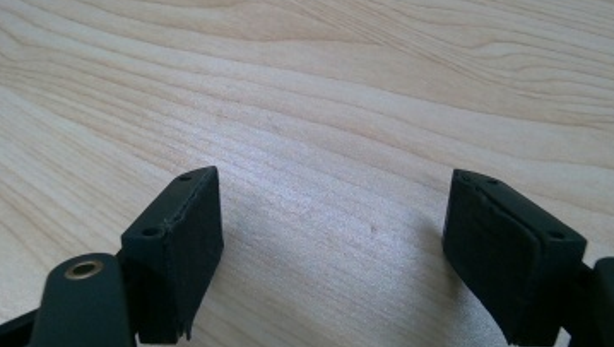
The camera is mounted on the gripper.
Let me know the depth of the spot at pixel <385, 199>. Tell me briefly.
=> Maybe 11.3 centimeters.
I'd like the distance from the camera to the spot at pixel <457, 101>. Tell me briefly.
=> 13.3 centimeters.
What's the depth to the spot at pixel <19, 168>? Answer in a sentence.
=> Its depth is about 11.6 centimeters.
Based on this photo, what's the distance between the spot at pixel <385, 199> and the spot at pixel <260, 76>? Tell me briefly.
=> About 6.4 centimeters apart.
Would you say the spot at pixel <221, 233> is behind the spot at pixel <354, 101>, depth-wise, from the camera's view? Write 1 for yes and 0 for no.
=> 0
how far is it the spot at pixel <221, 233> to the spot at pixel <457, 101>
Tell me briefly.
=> Best guess: 9.3 centimeters.
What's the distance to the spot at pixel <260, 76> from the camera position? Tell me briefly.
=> Depth: 13.7 centimeters.
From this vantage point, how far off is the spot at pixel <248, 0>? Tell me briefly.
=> 15.9 centimeters or so.
